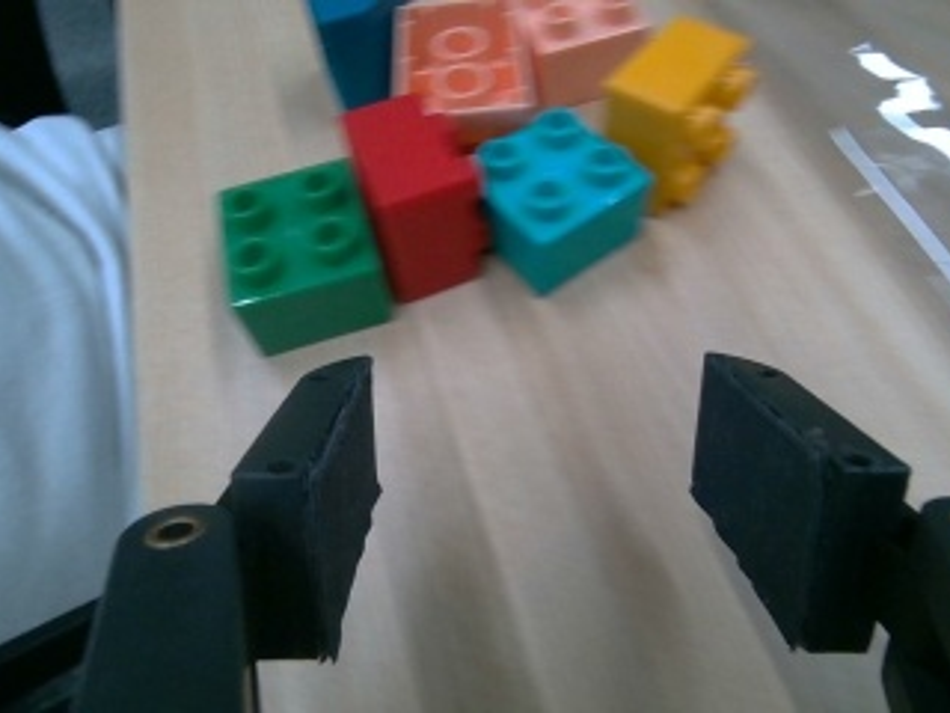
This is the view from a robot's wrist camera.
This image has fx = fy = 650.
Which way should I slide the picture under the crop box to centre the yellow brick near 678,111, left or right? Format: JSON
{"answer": "left"}
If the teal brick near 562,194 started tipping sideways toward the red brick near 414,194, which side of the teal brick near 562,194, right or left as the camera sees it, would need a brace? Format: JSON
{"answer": "left"}
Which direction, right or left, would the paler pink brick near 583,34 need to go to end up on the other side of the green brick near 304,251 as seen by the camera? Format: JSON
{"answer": "left"}
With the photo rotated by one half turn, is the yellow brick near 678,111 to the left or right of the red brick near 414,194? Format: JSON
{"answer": "left"}
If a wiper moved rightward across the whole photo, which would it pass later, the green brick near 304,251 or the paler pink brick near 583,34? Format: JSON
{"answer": "the paler pink brick"}
